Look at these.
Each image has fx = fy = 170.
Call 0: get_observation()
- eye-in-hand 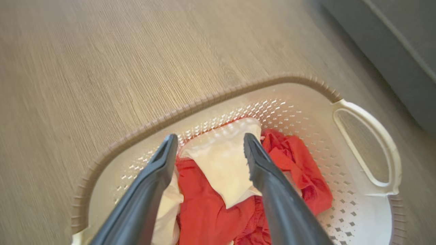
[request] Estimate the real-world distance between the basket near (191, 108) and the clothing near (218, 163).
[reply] The distance is about 95 mm.
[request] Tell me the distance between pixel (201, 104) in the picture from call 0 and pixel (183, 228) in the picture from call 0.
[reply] It's about 177 mm.
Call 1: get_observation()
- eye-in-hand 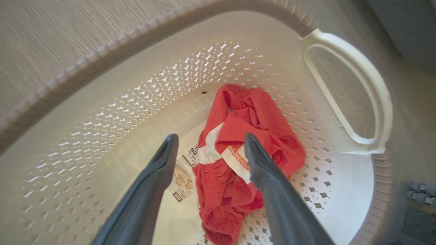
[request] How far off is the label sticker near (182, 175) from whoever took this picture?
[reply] The label sticker near (182, 175) sits about 245 mm away.
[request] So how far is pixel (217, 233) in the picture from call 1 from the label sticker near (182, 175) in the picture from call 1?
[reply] Roughly 88 mm.
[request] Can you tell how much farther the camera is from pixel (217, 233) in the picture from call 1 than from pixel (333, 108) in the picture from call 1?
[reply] Pixel (217, 233) in the picture from call 1 is 71 mm farther back.
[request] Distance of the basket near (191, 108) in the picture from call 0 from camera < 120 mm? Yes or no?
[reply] No
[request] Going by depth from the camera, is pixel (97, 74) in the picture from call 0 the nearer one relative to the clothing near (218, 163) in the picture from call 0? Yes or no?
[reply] No
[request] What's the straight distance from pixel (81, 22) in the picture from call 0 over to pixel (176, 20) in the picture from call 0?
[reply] Straight line: 202 mm.
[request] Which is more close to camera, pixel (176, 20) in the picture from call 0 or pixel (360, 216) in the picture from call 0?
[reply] Pixel (360, 216) in the picture from call 0 is nearer the lens.
